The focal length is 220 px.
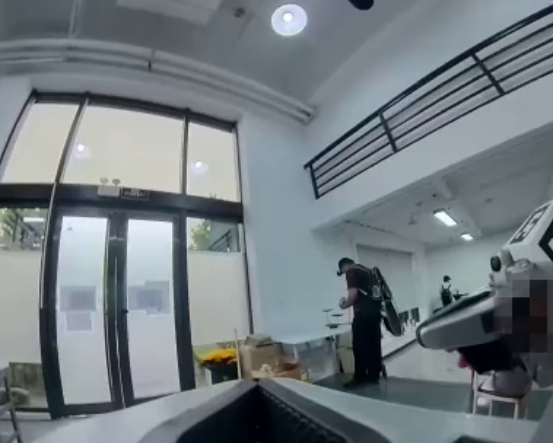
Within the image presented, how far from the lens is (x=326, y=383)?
2.49 m

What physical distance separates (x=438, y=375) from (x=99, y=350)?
15.581ft

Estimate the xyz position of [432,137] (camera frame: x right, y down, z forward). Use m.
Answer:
(1.869, -1.074, 2.434)

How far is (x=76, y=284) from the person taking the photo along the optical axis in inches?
73.47

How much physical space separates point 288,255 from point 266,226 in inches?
22.42

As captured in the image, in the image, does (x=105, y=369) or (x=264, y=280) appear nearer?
(x=105, y=369)

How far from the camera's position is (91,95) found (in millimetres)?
2808

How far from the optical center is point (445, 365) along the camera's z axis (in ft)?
9.53

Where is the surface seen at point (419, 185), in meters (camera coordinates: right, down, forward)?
(1.816, -0.513, 2.667)

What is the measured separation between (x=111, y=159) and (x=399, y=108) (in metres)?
4.16

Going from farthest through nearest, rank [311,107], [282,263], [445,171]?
[311,107] > [282,263] > [445,171]

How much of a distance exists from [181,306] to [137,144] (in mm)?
2536

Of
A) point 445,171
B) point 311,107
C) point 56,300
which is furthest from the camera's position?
point 311,107

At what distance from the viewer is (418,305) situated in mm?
6104

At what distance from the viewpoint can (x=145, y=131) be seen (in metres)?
3.19

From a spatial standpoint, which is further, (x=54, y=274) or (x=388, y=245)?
(x=388, y=245)

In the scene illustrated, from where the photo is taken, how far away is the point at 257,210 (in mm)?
3406

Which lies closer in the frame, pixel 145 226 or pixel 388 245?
pixel 145 226

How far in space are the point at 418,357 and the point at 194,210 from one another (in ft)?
16.53

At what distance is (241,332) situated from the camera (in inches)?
110.98

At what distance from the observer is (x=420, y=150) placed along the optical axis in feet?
8.36

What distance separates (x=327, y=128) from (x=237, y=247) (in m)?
2.80

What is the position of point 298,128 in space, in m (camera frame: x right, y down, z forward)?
(0.489, -2.021, 4.828)
